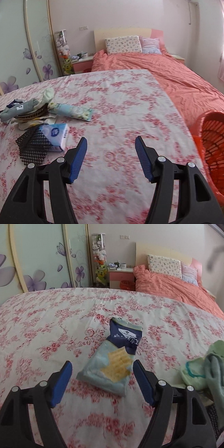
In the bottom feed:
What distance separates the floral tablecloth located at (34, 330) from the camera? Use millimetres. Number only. 190
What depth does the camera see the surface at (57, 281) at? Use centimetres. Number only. 101
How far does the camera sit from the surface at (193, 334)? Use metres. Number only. 0.19
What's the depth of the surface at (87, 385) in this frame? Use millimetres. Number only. 125
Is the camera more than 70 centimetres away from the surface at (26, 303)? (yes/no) No
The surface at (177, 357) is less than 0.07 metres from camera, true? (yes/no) No
